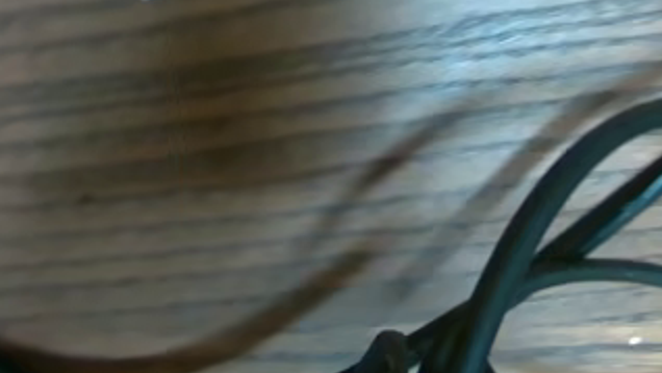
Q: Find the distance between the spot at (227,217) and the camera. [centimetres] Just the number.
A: 13.2
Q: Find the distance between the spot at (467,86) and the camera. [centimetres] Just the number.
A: 12.5
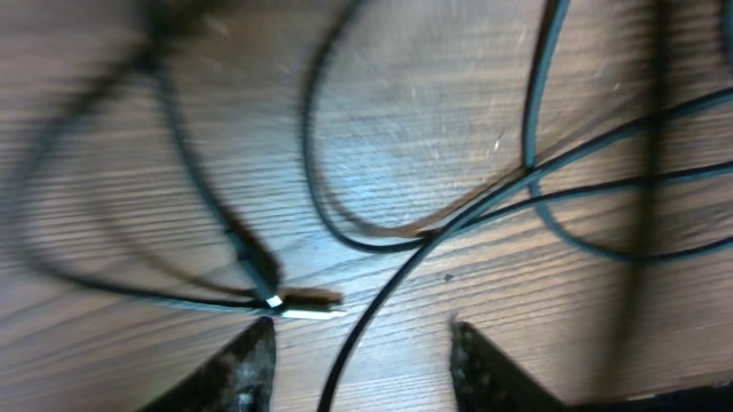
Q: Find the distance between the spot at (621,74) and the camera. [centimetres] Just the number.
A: 12.4
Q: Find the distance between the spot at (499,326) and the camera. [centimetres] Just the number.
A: 20.5
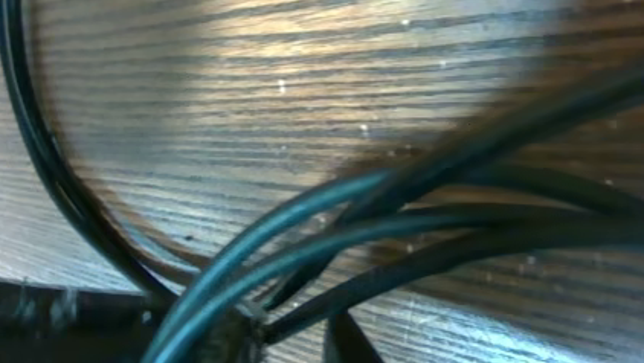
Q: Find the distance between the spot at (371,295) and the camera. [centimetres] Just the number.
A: 10.0
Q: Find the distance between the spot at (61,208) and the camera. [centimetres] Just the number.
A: 16.7
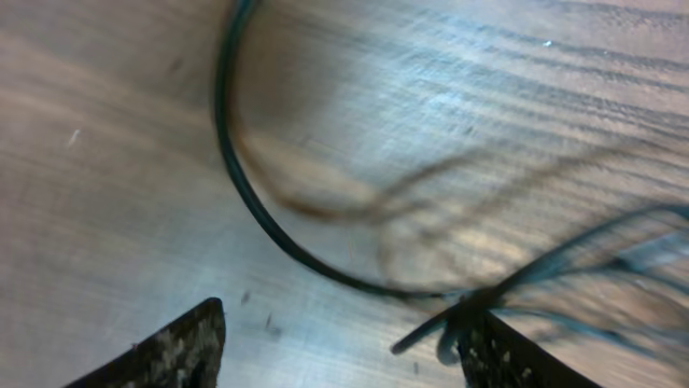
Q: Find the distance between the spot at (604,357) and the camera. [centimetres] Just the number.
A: 16.6
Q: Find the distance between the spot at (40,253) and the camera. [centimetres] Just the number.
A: 12.7
